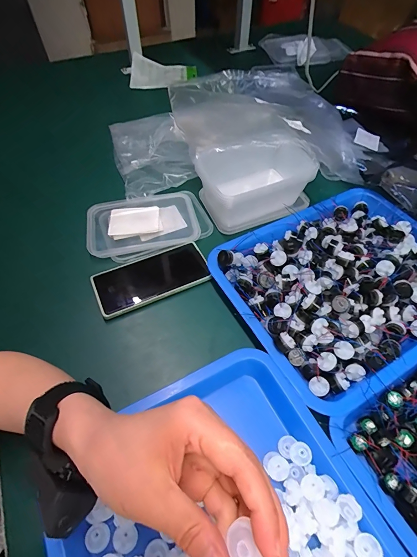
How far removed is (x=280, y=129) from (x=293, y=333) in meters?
0.329

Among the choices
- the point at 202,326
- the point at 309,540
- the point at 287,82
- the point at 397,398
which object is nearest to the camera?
the point at 309,540

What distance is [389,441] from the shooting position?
1.015 feet

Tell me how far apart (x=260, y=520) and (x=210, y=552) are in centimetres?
3.1

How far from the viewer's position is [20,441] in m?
0.282

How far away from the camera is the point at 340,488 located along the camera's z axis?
0.288m

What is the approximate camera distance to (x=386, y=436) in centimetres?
30.9

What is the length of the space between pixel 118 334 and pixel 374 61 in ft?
2.400

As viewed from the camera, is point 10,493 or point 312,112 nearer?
point 10,493

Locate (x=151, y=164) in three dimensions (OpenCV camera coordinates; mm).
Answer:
(-99, -198, 539)

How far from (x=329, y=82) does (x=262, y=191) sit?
0.501 meters

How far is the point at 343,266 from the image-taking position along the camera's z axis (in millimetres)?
406

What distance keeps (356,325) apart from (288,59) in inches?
31.46

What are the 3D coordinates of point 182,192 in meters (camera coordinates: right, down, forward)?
(-0.045, -0.146, 0.531)

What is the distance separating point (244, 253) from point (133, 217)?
187mm

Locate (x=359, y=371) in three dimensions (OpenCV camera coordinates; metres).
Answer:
(0.170, 0.105, 0.349)

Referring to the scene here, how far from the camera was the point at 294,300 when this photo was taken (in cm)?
38.3

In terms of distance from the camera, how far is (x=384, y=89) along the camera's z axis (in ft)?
2.103

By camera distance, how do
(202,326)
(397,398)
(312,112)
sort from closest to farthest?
(397,398), (202,326), (312,112)

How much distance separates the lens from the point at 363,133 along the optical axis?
0.626 meters

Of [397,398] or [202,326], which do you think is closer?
[397,398]

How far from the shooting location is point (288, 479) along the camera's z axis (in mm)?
297

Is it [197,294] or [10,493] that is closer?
[10,493]
